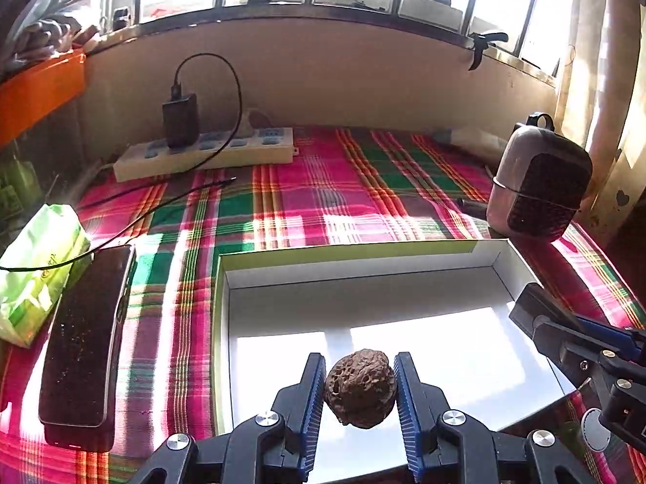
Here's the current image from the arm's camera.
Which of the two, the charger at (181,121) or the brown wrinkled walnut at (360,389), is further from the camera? the charger
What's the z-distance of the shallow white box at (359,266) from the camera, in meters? approx. 0.225 m
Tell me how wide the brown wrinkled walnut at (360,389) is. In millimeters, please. approx. 27 mm
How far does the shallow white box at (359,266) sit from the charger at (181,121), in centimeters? approx. 30.2 cm
